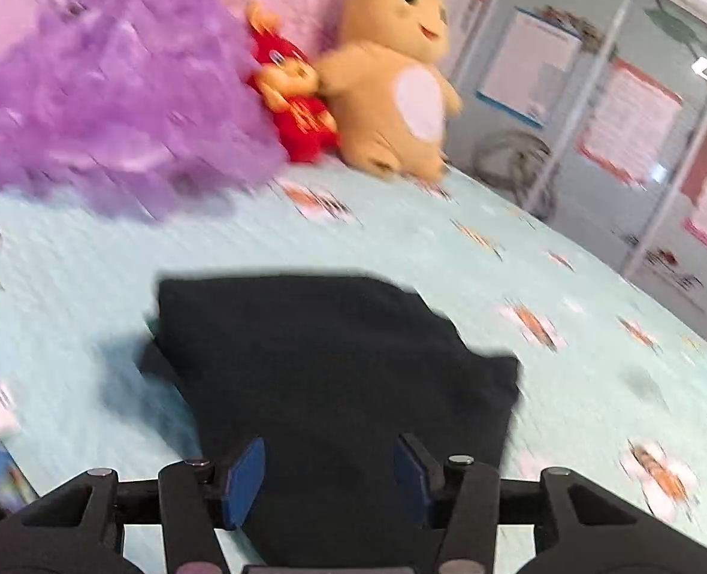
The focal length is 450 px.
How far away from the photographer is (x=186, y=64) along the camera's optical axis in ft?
1.99

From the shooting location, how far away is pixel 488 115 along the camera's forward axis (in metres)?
2.29

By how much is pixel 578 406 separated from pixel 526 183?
6.666 ft

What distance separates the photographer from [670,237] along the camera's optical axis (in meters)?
1.96

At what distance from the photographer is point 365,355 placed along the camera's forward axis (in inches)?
13.60

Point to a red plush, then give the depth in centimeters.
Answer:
[297,109], 83.3 centimeters

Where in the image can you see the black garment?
(337, 384)

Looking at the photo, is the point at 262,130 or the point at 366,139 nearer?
the point at 262,130

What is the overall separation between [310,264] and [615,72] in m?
2.29

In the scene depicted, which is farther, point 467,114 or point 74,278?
point 467,114

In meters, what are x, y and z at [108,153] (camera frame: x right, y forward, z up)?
(-0.257, 0.409, 0.149)

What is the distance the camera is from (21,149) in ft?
1.17

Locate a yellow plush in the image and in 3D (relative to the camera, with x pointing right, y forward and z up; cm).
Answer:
[393,78], at (10.2, 101.2, 51.7)

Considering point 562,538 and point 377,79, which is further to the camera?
point 377,79

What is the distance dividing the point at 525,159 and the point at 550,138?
0.19 meters

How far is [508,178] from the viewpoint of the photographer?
234.3 centimetres

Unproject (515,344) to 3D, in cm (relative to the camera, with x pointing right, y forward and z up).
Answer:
(23.3, 60.4, -7.8)

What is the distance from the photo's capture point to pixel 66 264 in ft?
1.10

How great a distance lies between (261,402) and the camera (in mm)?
274

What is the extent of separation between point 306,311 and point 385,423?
0.11 meters
